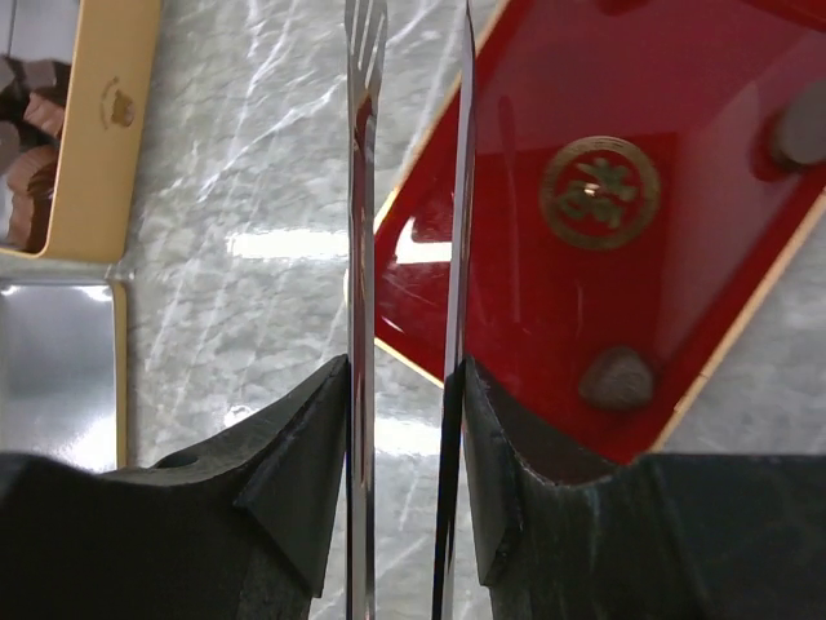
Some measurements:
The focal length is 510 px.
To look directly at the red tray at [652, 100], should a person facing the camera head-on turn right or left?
left
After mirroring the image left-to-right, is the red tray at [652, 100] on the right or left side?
left
